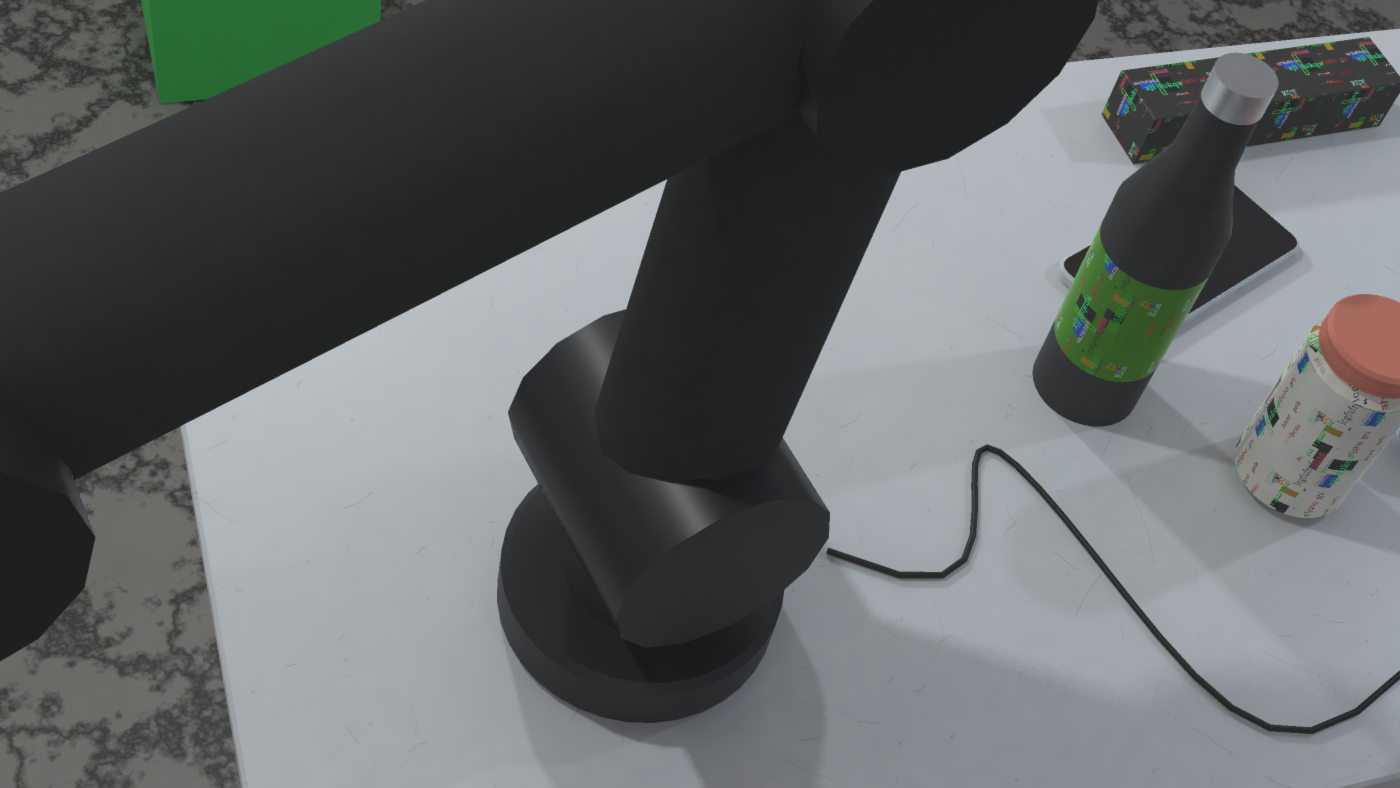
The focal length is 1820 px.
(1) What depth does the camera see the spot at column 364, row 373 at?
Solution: Approx. 93.8 cm.
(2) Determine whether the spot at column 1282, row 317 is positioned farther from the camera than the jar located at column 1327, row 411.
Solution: Yes.
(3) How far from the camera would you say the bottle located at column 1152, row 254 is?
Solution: Approx. 88.7 cm.
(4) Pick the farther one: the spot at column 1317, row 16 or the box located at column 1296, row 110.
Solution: The spot at column 1317, row 16.
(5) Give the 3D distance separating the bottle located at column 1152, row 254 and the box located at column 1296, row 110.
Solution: Approx. 31.4 cm.
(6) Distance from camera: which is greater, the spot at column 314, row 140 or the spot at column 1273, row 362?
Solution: The spot at column 1273, row 362.
